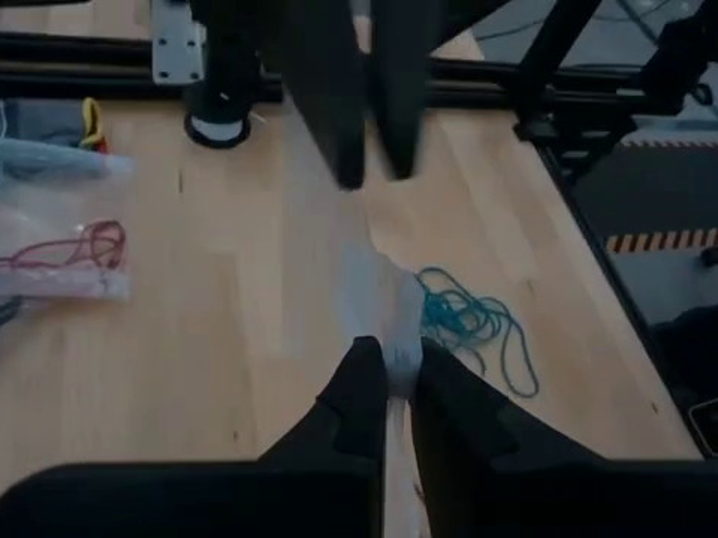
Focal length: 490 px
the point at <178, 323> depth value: 0.378 meters.
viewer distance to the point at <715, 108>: 2.165 meters.
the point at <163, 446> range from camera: 0.328 meters.
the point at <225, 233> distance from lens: 0.432 meters.
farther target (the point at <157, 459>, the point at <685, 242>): The point at <685, 242>.
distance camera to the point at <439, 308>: 0.436 meters.
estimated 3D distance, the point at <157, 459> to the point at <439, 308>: 0.254 meters.
